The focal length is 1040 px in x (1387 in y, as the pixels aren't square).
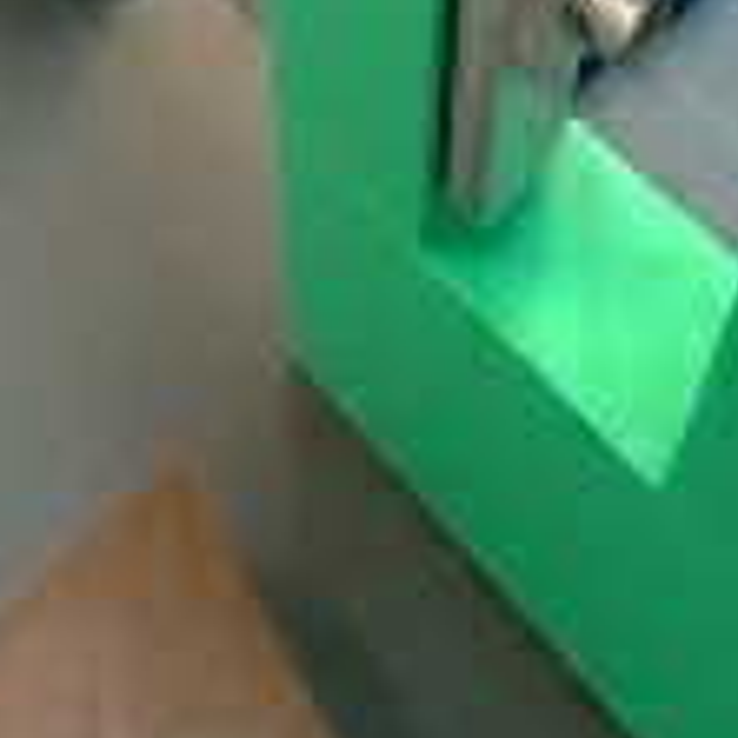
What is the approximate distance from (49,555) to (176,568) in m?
0.042

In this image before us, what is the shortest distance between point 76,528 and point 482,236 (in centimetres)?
8.6

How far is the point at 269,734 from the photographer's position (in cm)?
14.7

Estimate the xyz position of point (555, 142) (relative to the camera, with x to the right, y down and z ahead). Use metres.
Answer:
(0.027, -0.024, 0.148)

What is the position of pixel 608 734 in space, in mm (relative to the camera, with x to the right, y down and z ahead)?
(41, 46, 180)

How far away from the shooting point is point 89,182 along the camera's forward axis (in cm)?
21.4

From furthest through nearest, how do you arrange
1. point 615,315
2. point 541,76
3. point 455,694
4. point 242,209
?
point 242,209
point 455,694
point 615,315
point 541,76

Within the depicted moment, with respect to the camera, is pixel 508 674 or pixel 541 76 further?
pixel 508 674

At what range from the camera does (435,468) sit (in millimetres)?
182

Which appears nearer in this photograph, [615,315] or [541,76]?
[541,76]

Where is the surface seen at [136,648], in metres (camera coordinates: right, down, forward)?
(-0.033, 0.030, 0.150)

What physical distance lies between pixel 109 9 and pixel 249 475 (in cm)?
9.3

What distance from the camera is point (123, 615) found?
0.152m

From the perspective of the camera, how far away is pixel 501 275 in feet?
0.485

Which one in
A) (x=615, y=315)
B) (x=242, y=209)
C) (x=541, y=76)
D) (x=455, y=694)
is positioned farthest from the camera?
(x=242, y=209)

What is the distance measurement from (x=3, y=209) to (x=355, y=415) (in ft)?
0.266

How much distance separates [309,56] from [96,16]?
106 millimetres

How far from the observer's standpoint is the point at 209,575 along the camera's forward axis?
15.5 cm

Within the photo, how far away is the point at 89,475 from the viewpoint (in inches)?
7.54

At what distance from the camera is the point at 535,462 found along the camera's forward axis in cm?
15.6

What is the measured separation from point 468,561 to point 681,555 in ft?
0.183

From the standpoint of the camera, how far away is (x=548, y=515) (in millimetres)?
161
